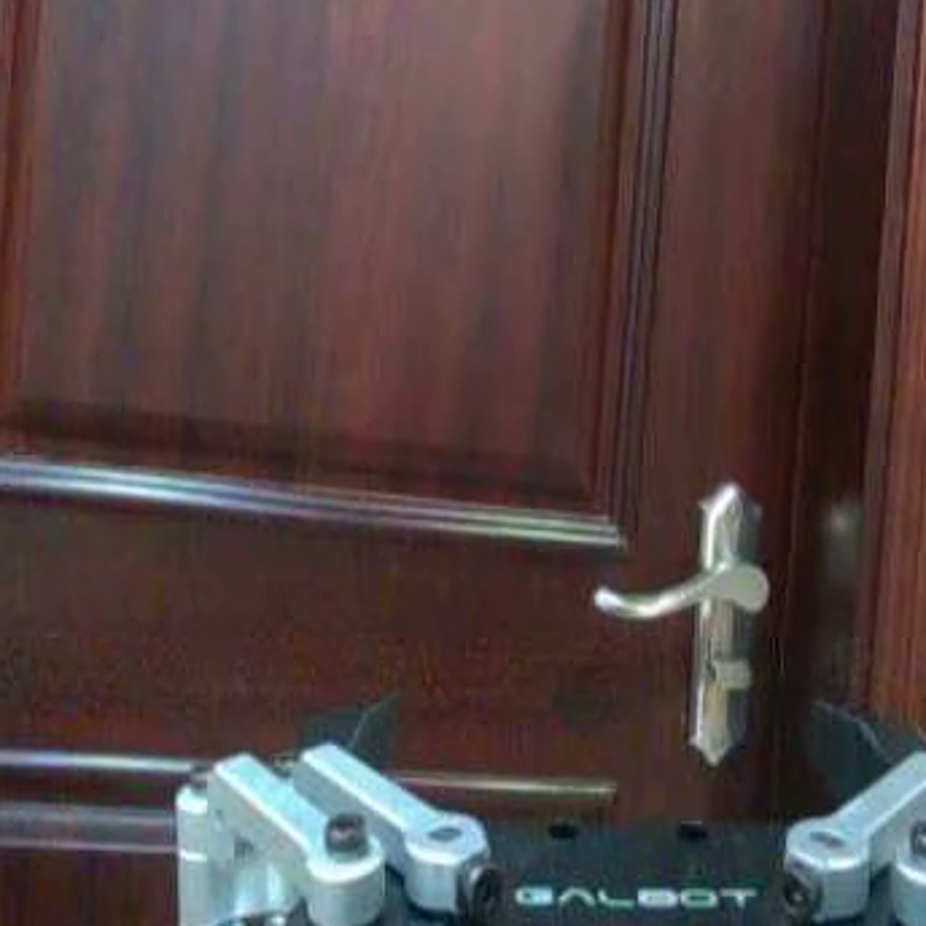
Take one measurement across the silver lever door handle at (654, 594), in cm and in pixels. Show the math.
True size ≈ 11.2 cm
Opposite edges: (593, 599), (767, 586)
Apparent size = √((767 − 593)² + (599 − 586)²) = 174 px
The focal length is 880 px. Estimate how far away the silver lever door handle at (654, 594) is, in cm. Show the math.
Depth = focal length × true size / apparent size = 880 × 11.2 / 174 = 56.6 cm
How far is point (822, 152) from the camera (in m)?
0.598
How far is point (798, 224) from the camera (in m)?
0.607
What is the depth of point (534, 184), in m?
0.584
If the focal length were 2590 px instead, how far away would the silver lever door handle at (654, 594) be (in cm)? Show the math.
Depth = focal length × true size / apparent size = 2590 × 11.2 / 174 = 166.7 cm
